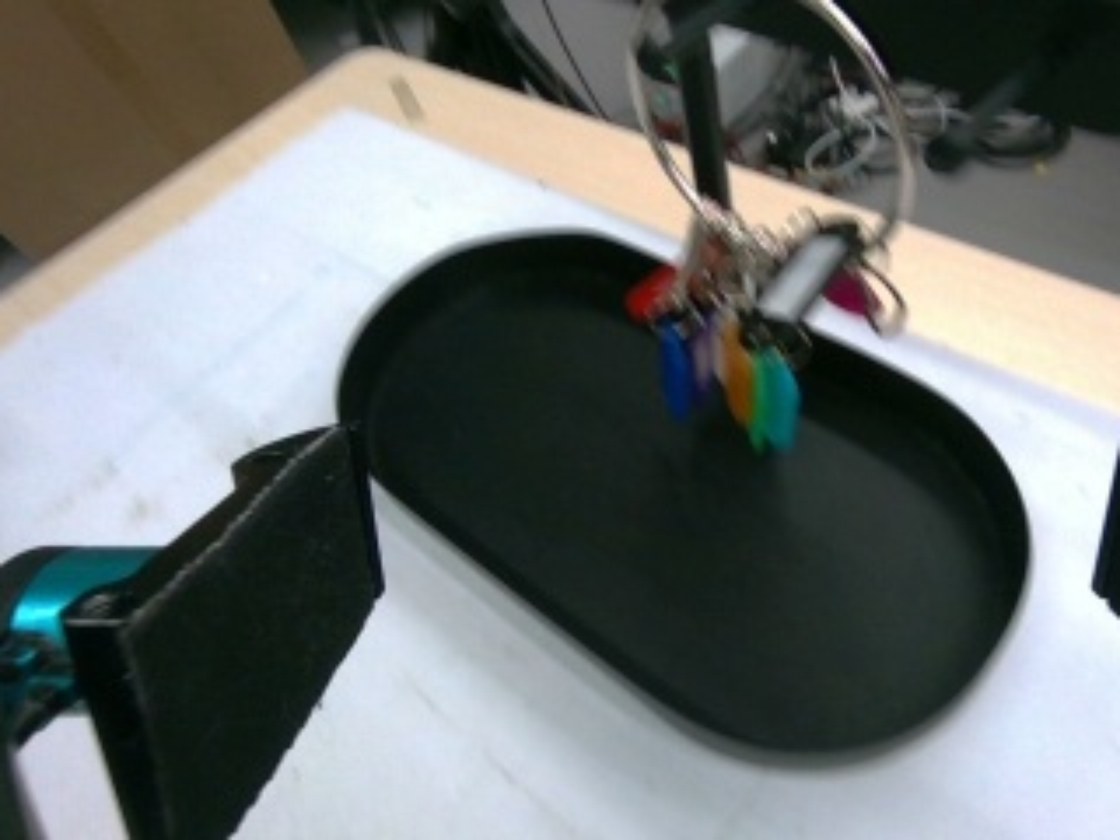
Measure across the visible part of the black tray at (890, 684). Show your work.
Real size ≈ 29.3 cm
Edge pixels: (404, 285), (978, 668)
Size in the image = √((978 − 404)² + (668 − 285)²) = 690 px
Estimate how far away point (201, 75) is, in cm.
159.1
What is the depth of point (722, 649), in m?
0.271
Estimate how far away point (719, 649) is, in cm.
27.1
